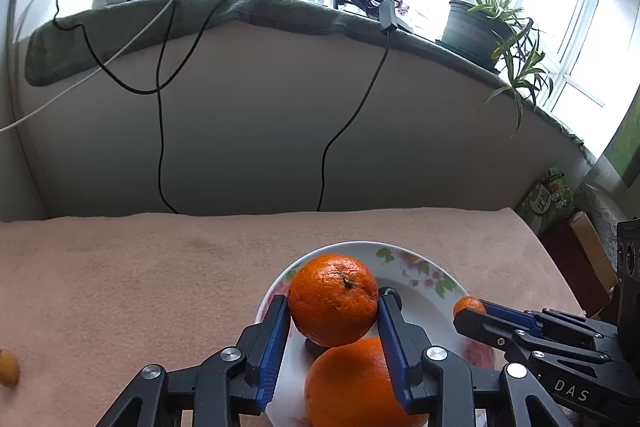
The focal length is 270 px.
* **width across the mandarin:** 3.7 centimeters
* **estimated 3D distance, the mandarin seen at column 333, row 299 to the big orange seen at column 361, row 395:** 5.0 centimeters
* **the mandarin camera depth:** 10.2 centimeters
